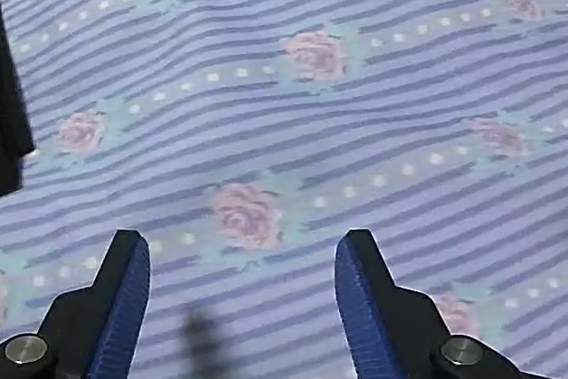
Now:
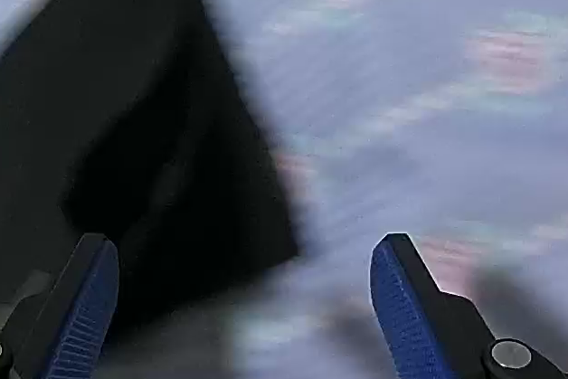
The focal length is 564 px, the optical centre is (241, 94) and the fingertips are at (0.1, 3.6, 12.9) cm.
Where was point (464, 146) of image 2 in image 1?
[261, 113]
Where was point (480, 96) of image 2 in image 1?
[282, 77]
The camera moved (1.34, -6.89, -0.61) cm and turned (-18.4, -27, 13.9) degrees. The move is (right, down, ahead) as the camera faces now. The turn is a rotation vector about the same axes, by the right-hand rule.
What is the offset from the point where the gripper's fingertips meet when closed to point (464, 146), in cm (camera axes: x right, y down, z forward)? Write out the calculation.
Same point in image 1: (261, 113)
Lens distortion: noticeable, but triangulation still works here
Corrected for the turn = (261, 113) rotated by (18.4, 27, -13.9) degrees = (542, -130)
Parallax in y = -130 − 146 = -276 px
Pixels from centre = -130 − 94 = -224 px
Depth = (focal length × move down − pixels from centre × move ahead) / parallax = (564 × (-6.89) − (-224) × (-0.61)) / (-276) = (-3885.96 − 136.64) / (-276) = -4022.6 / (-276) = 14.6 cm
Right of the camera ≈ 6.1 cm
Down from the camera ≈ 1.4 cm
Offset = (right, down, depth) − fingertips = (6.1, 1.4, 14.6) − (0.1, 3.6, 12.9) = (6.0, -2.2, 1.7) cm
Is that point where the fingertips would close? no
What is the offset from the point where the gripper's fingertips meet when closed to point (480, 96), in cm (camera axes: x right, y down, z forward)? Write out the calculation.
Same point in image 1: (282, 77)
Lens distortion: noticeable, but triangulation still works here
Corrected for the turn = (282, 77) rotated by (18.4, 27, -13.9) degrees = (564, -185)
Parallax in y = -185 − 96 = -281 px
Pixels from centre = -185 − 94 = -279 px
Depth = (focal length × move down − pixels from centre × move ahead) / parallax = (564 × (-6.89) − (-279) × (-0.61)) / (-281) = (-3885.96 − 170.19) / (-281) = -4056.15 / (-281) = 14.4 cm
Right of the camera ≈ 6.5 cm
Down from the camera ≈ 0.0 cm
Offset = (right, down, depth) − fingertips = (6.5, 0.0, 14.4) − (0.1, 3.6, 12.9) = (6.4, -3.6, 1.5) cm
Is that point where the fingertips would close? no
